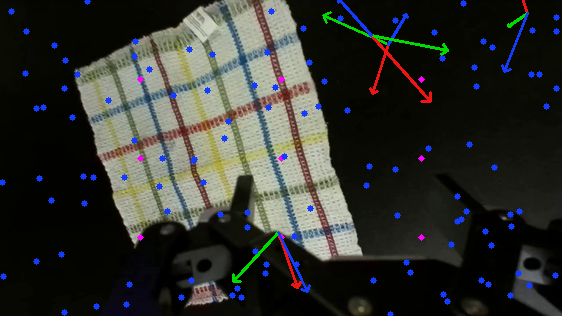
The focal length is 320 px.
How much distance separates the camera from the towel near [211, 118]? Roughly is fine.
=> roughly 0.33 m
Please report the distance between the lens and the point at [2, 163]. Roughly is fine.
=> roughly 0.43 m
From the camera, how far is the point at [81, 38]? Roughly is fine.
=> roughly 0.36 m
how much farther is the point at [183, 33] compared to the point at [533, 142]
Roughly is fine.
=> roughly 0.07 m
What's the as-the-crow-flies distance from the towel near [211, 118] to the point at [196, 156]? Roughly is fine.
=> roughly 0.04 m
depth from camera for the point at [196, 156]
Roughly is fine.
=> roughly 0.34 m
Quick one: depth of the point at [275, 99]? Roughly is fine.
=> roughly 0.31 m
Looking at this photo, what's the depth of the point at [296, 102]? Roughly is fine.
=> roughly 0.30 m
